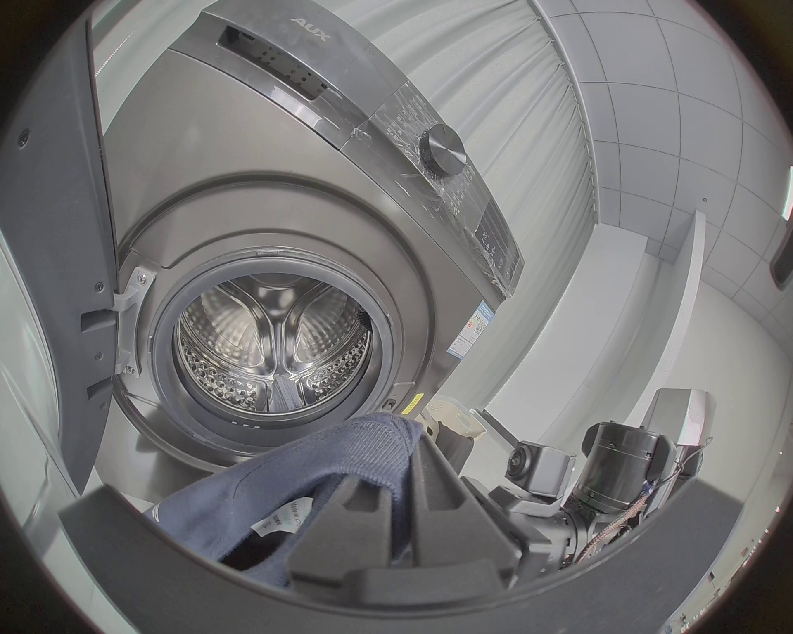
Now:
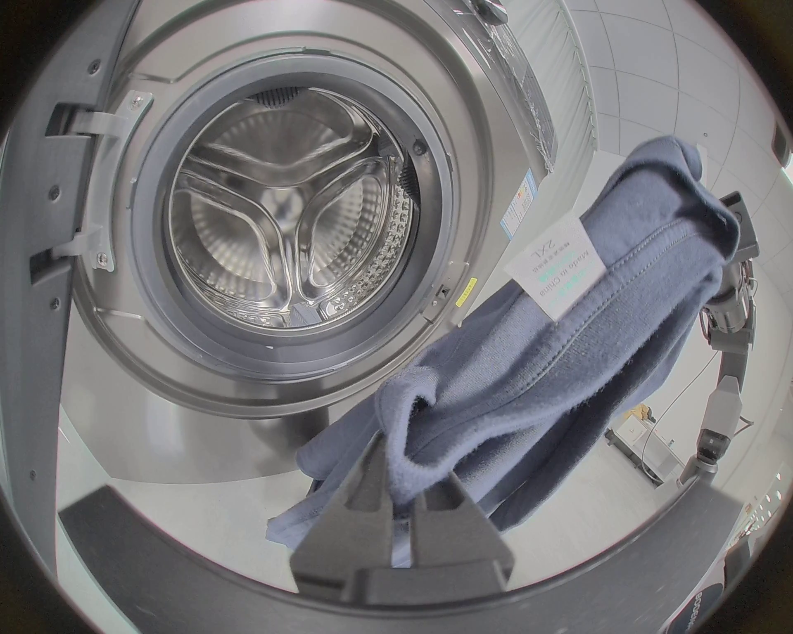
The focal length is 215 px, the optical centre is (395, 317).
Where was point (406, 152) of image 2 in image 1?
[360, 305]
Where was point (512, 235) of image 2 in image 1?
[463, 355]
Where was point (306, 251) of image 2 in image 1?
[293, 334]
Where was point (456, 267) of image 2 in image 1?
[402, 386]
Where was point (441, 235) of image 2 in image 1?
[382, 370]
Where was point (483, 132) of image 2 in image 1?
[427, 287]
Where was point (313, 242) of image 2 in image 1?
[300, 327]
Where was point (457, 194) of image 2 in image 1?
[399, 338]
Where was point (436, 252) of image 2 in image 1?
[378, 381]
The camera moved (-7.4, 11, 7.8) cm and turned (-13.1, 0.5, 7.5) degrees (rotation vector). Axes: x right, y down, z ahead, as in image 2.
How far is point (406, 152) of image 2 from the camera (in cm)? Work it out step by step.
In image 1: (360, 305)
Lens distortion: too large to triangulate
Depth by eye ≈ 20.7 cm
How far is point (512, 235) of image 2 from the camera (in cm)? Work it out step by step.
In image 1: (463, 355)
Lens distortion: too large to triangulate
Depth by eye ≈ 33.8 cm
